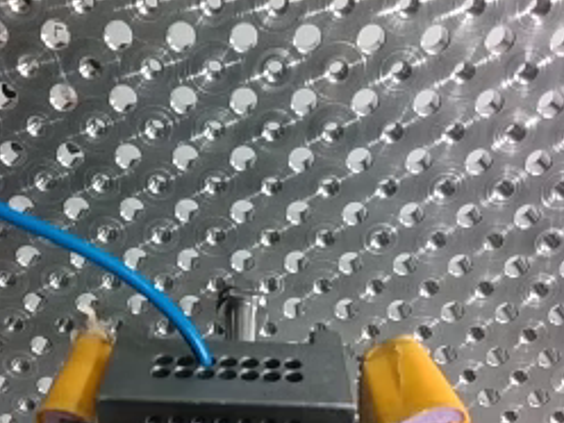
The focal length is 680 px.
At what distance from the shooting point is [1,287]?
25.5cm

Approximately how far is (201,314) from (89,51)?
0.346 ft

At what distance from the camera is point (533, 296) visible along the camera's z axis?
26.3 centimetres

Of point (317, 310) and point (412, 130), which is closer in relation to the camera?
point (412, 130)

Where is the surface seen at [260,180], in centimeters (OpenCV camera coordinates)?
(-0.8, -1.1, 24.1)

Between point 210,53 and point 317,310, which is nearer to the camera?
point 210,53

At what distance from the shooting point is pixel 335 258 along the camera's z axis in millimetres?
254

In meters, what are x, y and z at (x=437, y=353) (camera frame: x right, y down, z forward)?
(0.062, 0.057, 0.275)

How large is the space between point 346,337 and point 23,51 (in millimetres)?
156

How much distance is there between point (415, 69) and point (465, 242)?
0.067m

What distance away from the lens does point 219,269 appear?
0.255 metres

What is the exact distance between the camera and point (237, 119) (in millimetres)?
233

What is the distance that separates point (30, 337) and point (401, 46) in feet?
0.578

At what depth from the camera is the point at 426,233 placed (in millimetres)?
252

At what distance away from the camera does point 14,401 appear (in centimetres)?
27.7

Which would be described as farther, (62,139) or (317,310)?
(317,310)

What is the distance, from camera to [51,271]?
254mm

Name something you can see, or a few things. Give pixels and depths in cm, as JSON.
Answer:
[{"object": "table", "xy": [458, 133], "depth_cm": 23.7}, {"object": "short metal pin", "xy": [242, 308], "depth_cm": 25.5}]
